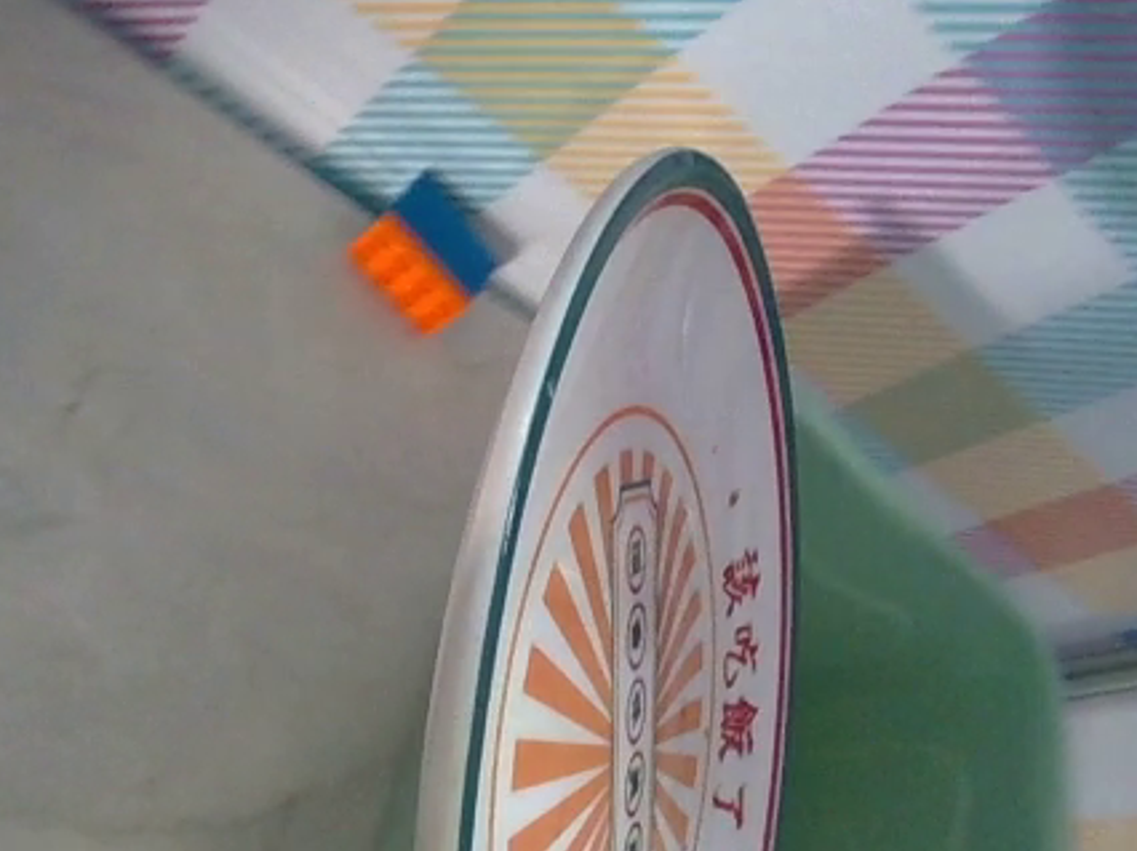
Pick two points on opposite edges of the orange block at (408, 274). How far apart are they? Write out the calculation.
True size ≈ 6.4 cm
Edge pixels: (367, 230), (453, 321)
Size in pixels = √((453 − 367)² + (321 − 230)²) = 125 px
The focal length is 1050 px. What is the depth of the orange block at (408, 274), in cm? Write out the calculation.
Depth = focal length × true size / size in pixels = 1050 × 6.4 / 125 = 53.8 cm
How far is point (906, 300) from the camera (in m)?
0.582
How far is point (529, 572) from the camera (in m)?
0.131
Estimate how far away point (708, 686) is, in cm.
21.4
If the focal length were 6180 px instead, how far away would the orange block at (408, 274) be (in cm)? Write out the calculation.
Depth = focal length × true size / size in pixels = 6180 × 6.4 / 125 = 316.4 cm
